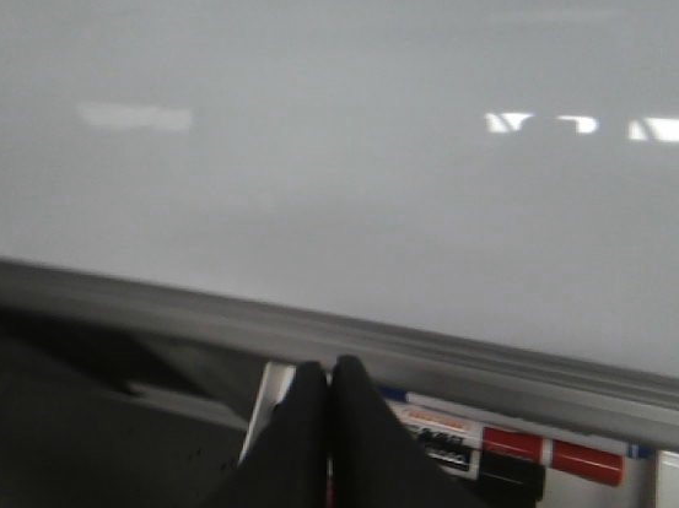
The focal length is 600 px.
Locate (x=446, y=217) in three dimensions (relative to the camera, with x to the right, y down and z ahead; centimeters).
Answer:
(3.1, -1.1, 17.6)

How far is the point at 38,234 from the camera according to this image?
22.6cm

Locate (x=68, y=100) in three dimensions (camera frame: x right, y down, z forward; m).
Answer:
(-0.101, -0.057, 0.223)

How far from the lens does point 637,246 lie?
162 millimetres

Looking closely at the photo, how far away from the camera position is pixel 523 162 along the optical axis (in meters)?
0.171

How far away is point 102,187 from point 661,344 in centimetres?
18.3

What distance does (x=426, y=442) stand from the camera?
31.3 centimetres

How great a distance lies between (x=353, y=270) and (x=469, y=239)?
0.123 ft

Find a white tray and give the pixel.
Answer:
(596, 480)

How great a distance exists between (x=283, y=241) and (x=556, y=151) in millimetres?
86

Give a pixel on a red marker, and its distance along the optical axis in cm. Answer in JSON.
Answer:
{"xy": [547, 457], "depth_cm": 30.0}

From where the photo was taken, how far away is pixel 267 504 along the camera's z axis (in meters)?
0.069

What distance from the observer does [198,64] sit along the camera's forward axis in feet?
0.677

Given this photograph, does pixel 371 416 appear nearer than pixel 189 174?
Yes

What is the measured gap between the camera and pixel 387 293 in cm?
18.6

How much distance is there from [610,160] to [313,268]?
3.61 inches

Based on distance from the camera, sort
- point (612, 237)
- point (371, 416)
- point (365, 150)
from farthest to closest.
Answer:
1. point (365, 150)
2. point (612, 237)
3. point (371, 416)

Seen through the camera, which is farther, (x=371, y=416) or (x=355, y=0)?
(x=355, y=0)

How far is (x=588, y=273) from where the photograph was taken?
0.548ft
